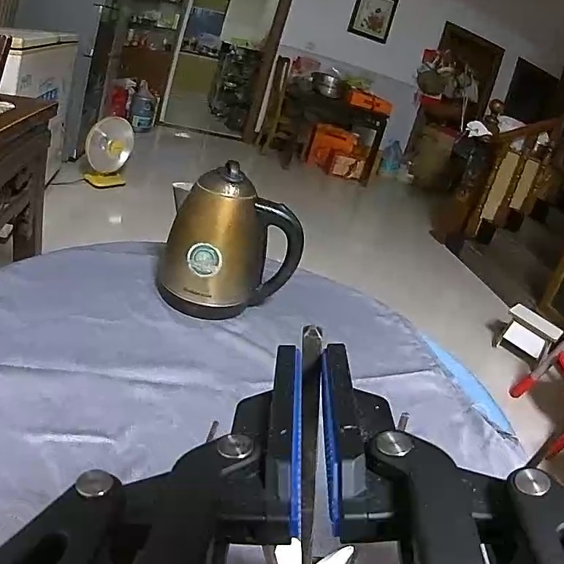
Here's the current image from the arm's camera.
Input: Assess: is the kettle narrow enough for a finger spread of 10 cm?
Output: no
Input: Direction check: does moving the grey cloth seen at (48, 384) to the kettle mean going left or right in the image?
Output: right
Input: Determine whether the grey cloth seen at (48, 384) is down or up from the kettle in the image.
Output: down
